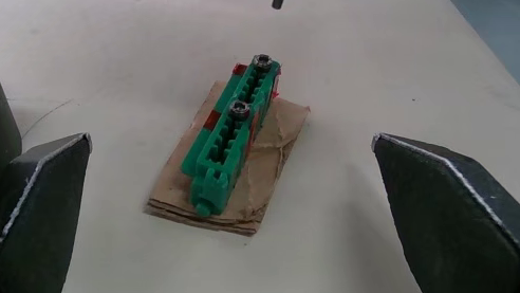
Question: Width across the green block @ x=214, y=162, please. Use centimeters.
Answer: 1.3 centimeters

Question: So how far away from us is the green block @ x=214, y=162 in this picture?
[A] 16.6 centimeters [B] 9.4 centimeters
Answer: [B] 9.4 centimeters

